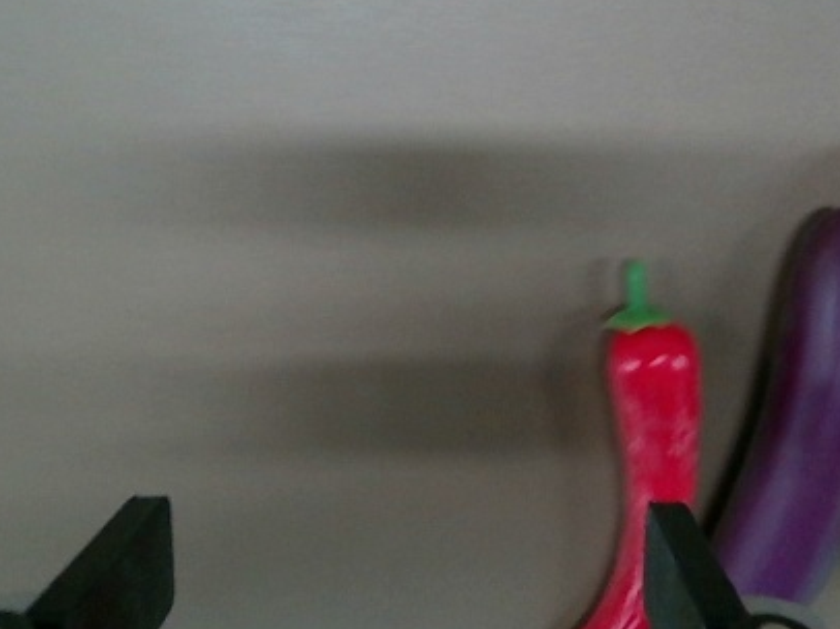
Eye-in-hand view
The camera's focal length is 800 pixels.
What's the z-distance of the red chili pepper from the camera? I need it in m. A rough figure will do.
about 0.27m
What's the camera depth reading for the eggplant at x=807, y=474? I need it in m. A rough figure will do.
about 0.27m
What is the two-direction offset between the gripper axis and the red chili pepper? I need it in m. A rough figure will do.
right 0.07m, up 0.01m
Give the horizontal offset in the image from the fingertips to the eggplant. I need it in m. A rough figure will do.
right 0.13m
